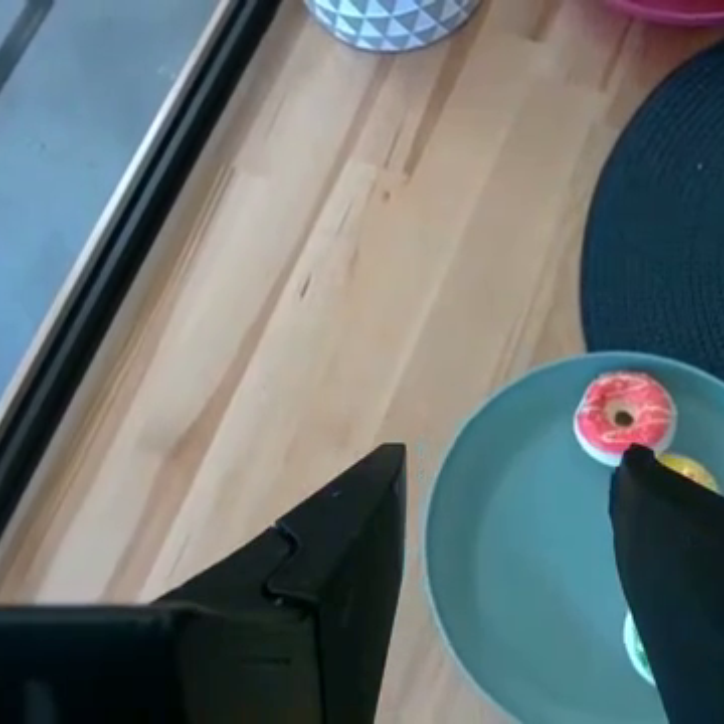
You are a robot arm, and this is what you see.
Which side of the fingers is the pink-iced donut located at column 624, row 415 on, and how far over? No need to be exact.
7 centimeters to the right, approximately.
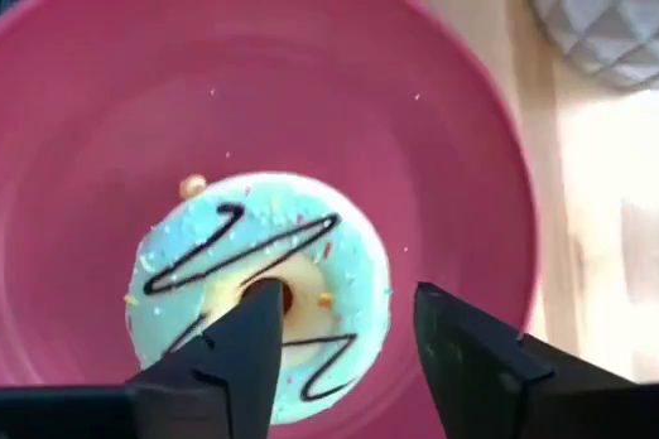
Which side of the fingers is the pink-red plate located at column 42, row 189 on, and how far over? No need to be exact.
9 centimeters to the left, approximately.
